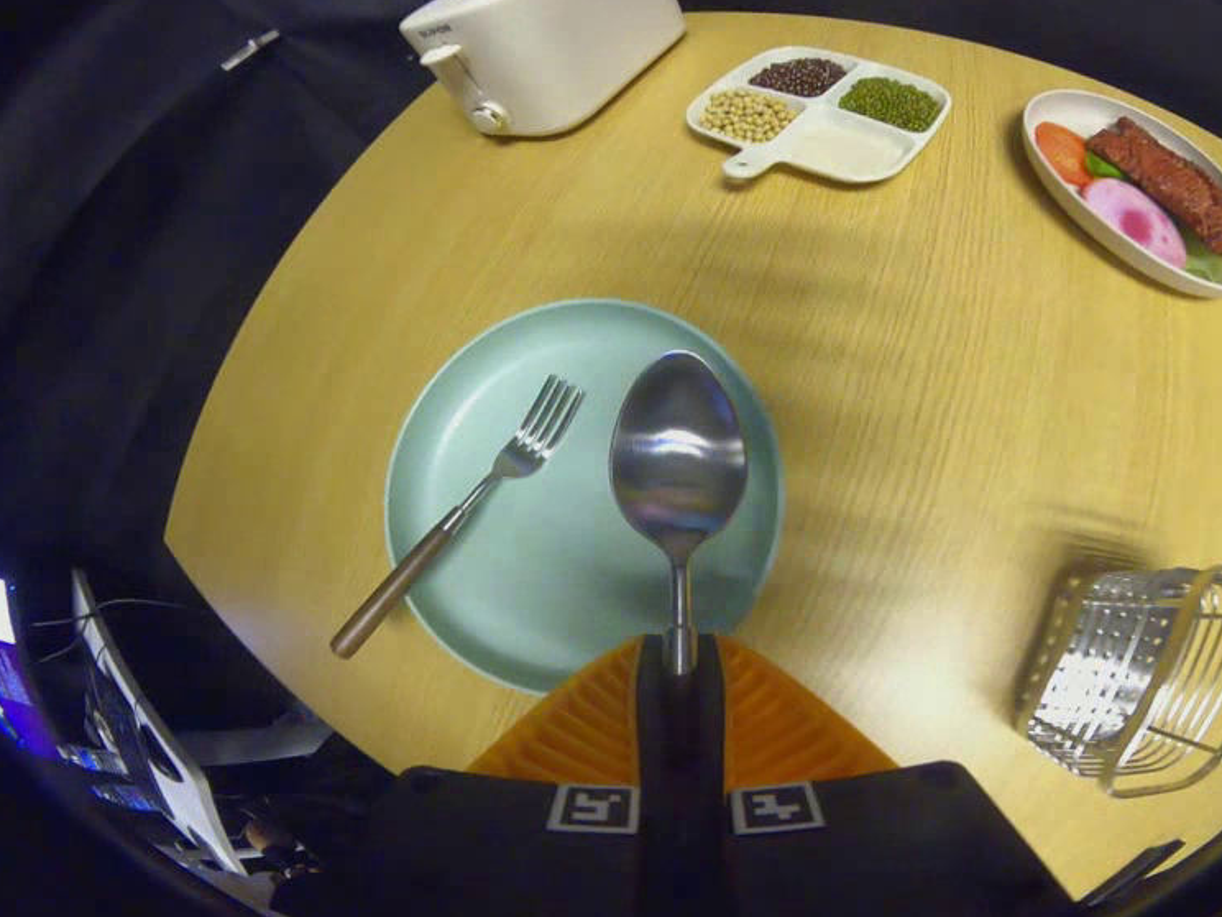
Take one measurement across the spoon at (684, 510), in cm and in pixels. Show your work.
Real span ≈ 3.5 cm
Endpoints: (635, 527), (744, 491)
Span in the image = √((744 - 635)² + (527 - 491)²) = 115 px
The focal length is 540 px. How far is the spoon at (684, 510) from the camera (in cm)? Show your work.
Depth = focal length × real span / span in the image = 540 × 3.5 / 115 = 16.4 cm
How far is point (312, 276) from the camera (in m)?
0.376
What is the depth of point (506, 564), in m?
0.252
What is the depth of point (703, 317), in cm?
27.5
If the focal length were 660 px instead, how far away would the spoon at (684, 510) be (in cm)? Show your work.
Depth = focal length × real span / span in the image = 660 × 3.5 / 115 = 20.1 cm
